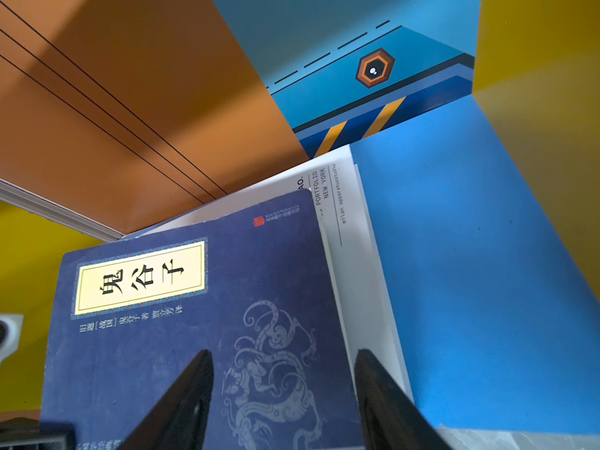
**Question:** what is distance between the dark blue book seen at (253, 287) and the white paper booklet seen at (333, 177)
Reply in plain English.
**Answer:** Around 10.1 cm.

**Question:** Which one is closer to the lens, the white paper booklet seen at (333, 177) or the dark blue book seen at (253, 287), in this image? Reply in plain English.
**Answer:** Pretty sure it's the dark blue book.

